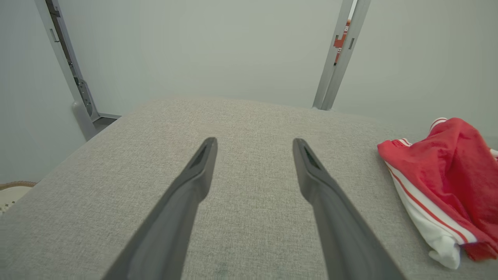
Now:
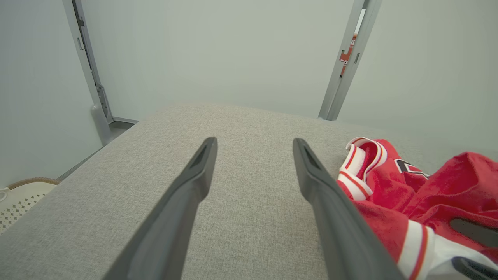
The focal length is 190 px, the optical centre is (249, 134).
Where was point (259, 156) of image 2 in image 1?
[248, 152]
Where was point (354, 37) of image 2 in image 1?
[347, 23]
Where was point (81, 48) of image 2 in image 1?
[56, 40]
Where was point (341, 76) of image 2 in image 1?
[335, 64]
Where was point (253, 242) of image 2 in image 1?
[240, 253]
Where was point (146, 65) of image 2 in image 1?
[129, 56]
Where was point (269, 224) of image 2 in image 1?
[258, 230]
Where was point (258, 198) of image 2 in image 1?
[246, 201]
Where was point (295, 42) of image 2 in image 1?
[286, 28]
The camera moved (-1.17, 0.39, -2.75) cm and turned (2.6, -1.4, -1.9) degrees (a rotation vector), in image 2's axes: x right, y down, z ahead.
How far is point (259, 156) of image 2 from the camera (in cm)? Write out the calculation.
Match in image 1: (248, 152)
Lens distortion: small
Corrected for the turn = (248, 152) rotated by (-2.6, 1.4, 1.9) degrees = (252, 161)
Disparity in x = 252 - 259 = -7 px, too small to triangulate
Depth ≈ 30.4 cm
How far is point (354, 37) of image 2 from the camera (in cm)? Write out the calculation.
Match in image 1: (347, 23)
Lens distortion: small
Corrected for the turn = (347, 23) rotated by (-2.6, 1.4, 1.9) degrees = (354, 36)
Disparity in y = 36 - 37 = -1 px, too small to triangulate
Depth ≈ 62.3 cm
